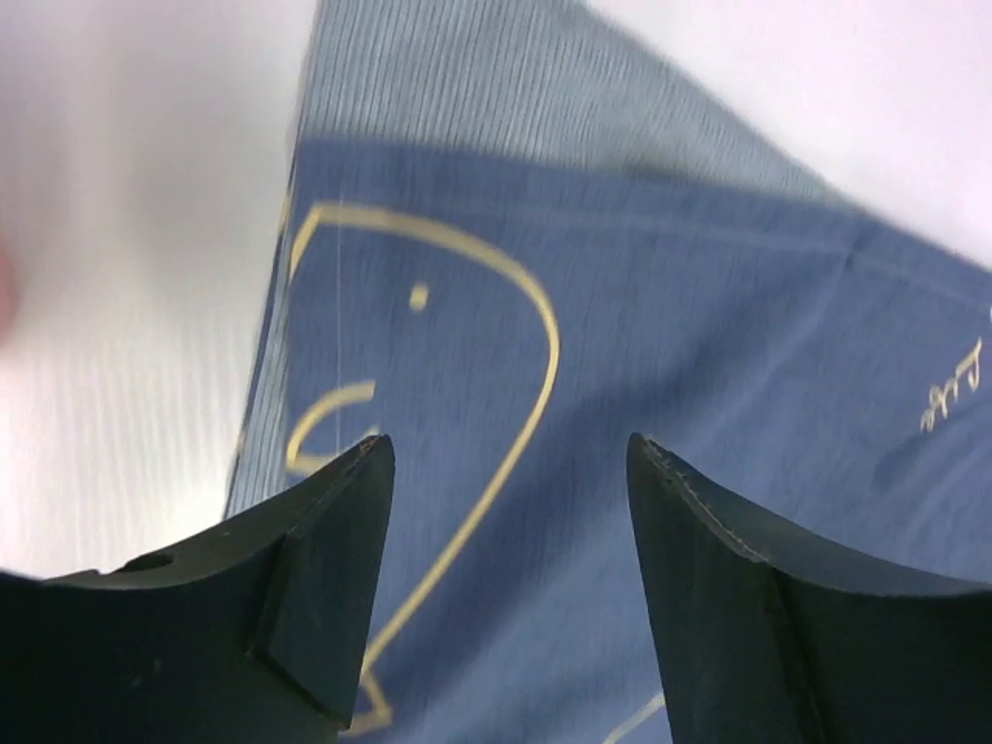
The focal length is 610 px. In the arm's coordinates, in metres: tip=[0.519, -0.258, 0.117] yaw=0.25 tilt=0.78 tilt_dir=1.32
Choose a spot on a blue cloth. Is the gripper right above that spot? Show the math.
Blue cloth: at (507, 316)
Where the gripper would land: (412, 382)
Offset right in the image ≈ 0.038 m
Offset up in the image ≈ 0.022 m
Image right, in the arm's axes = (cos(yaw), sin(yaw)) = (cos(0.25), sin(0.25)) = (0.969, 0.247)
Image up, in the arm's axes = (-sin(yaw), cos(yaw)) = (-0.247, 0.969)
Move = offset right · image right + offset up · image up = 0.038 · (0.969, 0.247) + 0.022 · (-0.247, 0.969) = (0.031, 0.031) m
Goal = tip + move = (0.519, -0.258) + (0.031, 0.031) = (0.550, -0.227) m
Distance to move = √(0.031² + 0.031²) = 0.044 m
Lined up (within 0.02 m)? 0.044 ≥ 0.02, so no
